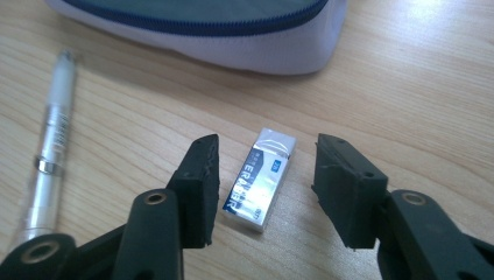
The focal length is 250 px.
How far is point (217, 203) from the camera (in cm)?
10.5
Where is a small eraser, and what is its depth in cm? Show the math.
Position in the image: (251, 198)
Endpoints: (242, 222), (276, 131)
Apparent span = sqrt((276 - 242)^2 + (222 - 131)^2) = 97 px
Actual span ≈ 4.3 cm
Depth = focal length * actual span / apparent span = 250 * 4.3 / 97 = 11.1 cm
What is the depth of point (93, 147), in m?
0.133
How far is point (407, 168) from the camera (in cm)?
11.6
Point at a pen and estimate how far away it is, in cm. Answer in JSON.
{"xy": [40, 207], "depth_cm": 10.7}
